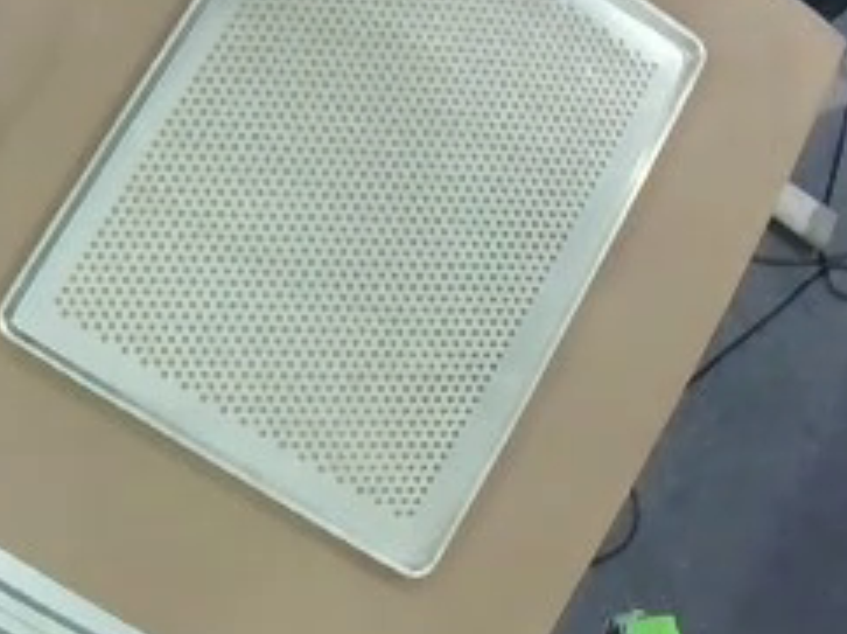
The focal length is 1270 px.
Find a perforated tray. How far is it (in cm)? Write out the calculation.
Pixel: (330, 239)
Endpoints: (160, 61), (568, 312)
Size in pixels = sqrt((568 - 160)^2 + (312 - 61)^2) = 479 px
True size: about 30.1 cm
Depth = focal length * true size / size in pixels = 1270 * 30.1 / 479 = 79.8 cm
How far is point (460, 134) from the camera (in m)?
0.794
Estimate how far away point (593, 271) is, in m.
0.788
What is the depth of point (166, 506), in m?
0.754
